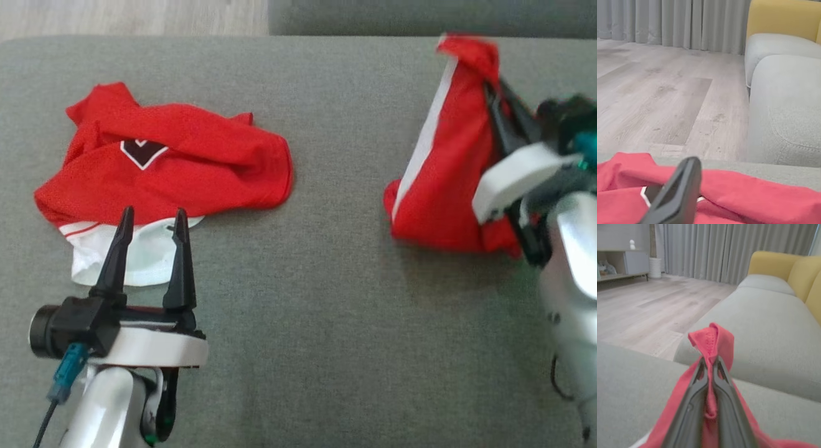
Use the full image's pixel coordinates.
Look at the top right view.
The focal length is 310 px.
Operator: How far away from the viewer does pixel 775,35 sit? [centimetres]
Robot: About 243.8 cm.
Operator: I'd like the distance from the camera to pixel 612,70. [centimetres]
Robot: About 234.6 cm.
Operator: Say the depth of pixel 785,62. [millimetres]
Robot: About 1273 mm.
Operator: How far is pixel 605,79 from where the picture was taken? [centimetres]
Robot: About 213.9 cm.
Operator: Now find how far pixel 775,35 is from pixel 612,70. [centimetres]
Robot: About 125.6 cm.
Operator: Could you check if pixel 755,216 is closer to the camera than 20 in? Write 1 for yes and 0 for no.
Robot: 1
